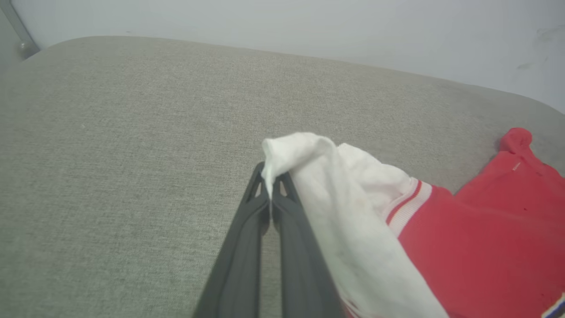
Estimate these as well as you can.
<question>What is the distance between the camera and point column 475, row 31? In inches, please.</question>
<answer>21.5</answer>
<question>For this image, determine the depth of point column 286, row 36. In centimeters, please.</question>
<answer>54.9</answer>
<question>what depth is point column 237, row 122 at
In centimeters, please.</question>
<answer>23.7</answer>
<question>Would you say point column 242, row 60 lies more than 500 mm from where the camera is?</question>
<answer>Nope</answer>
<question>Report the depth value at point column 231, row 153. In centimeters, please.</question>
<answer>20.8</answer>
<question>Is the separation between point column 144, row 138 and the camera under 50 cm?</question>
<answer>Yep</answer>
